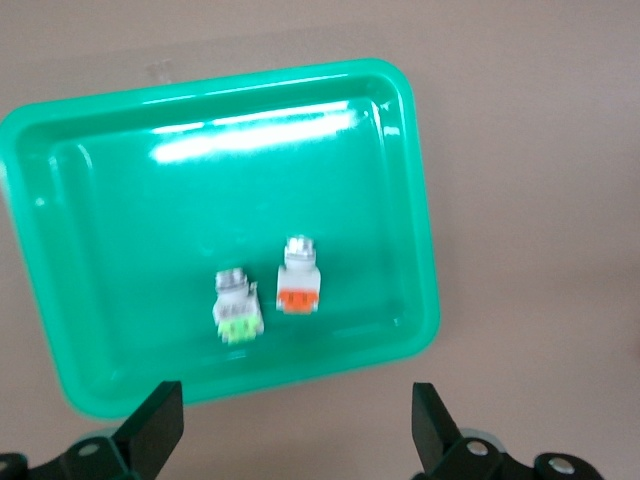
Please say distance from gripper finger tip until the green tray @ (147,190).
I estimate 24.8 centimetres.

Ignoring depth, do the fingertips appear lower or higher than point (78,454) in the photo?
The fingertips are higher in the photo.

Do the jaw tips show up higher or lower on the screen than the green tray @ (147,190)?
The jaw tips are lower in the shot.

